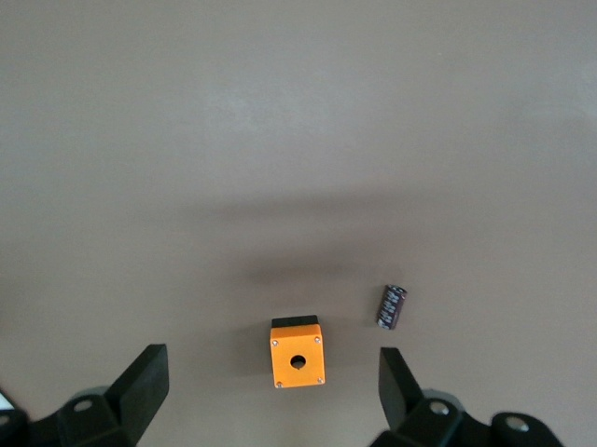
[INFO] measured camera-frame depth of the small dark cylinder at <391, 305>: 0.535 m
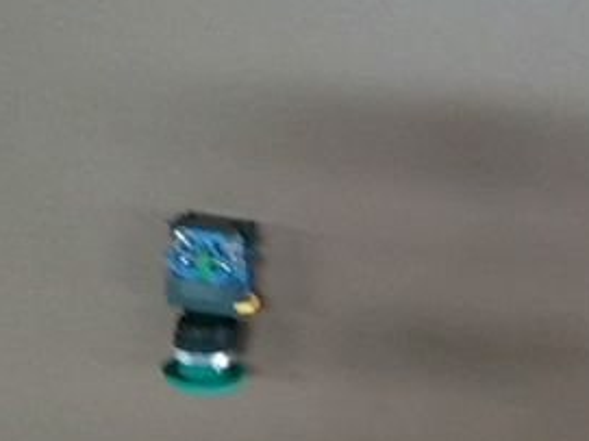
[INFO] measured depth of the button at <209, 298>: 0.386 m
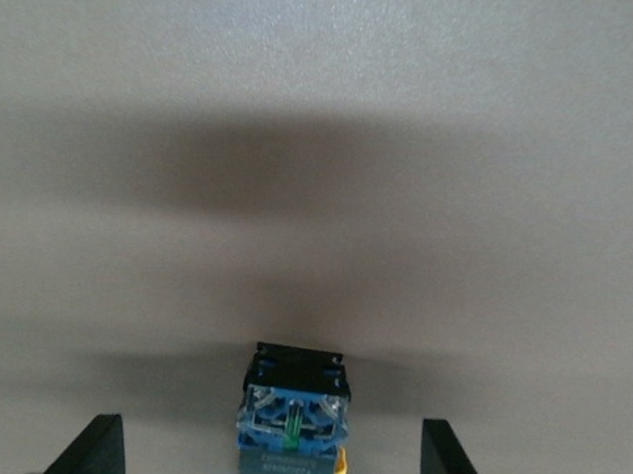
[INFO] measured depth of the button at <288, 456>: 0.166 m
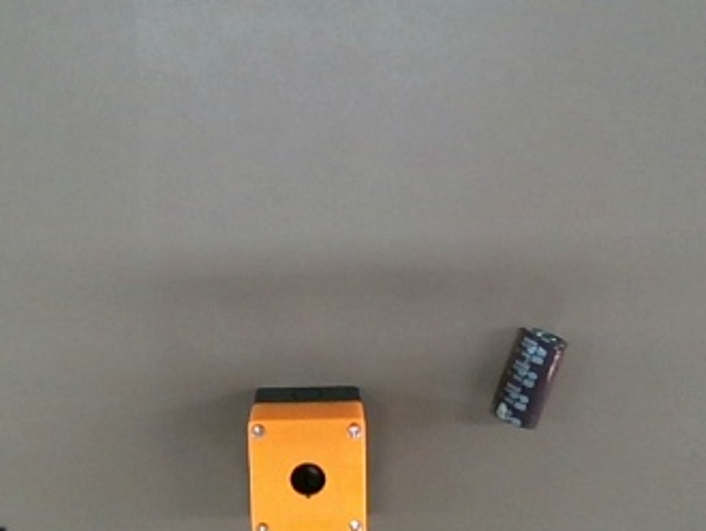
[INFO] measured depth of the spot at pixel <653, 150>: 0.544 m
